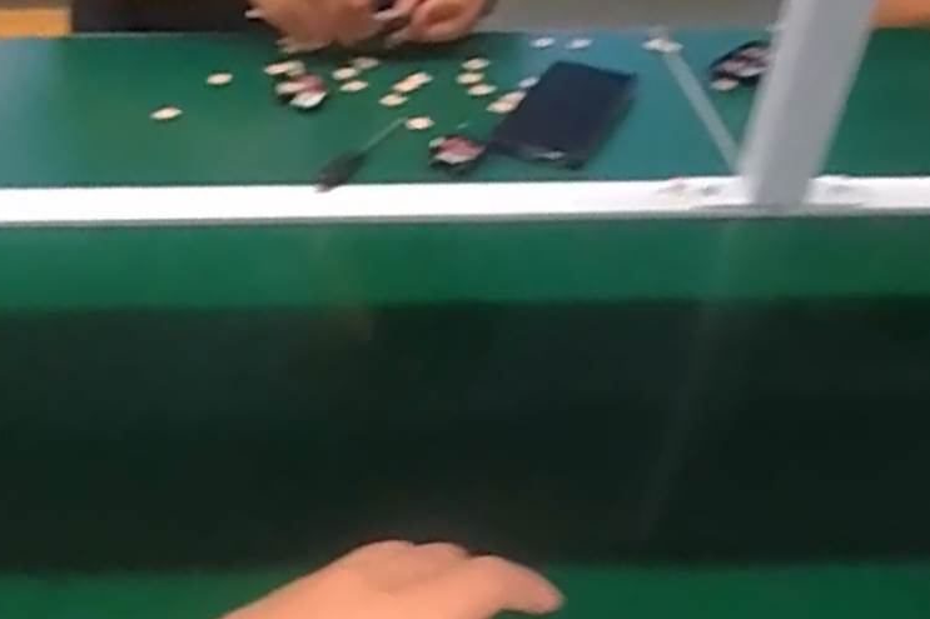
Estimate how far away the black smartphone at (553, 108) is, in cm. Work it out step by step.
Edge pixels: (488, 145), (635, 76)
Real span across the view ≈ 13.6 cm
Apparent span = sqrt((635 - 488)^2 + (145 - 76)^2) = 162 px
Focal length ≈ 950 px
Depth = focal length * real span / apparent span = 950 * 13.6 / 162 = 79.8 cm
